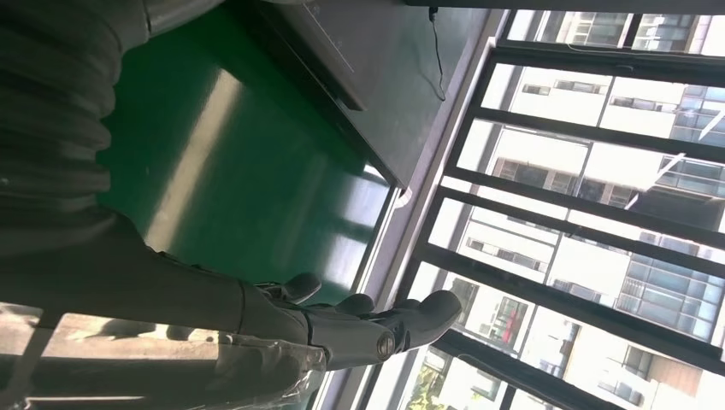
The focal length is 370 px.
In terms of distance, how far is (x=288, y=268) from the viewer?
1.851 ft
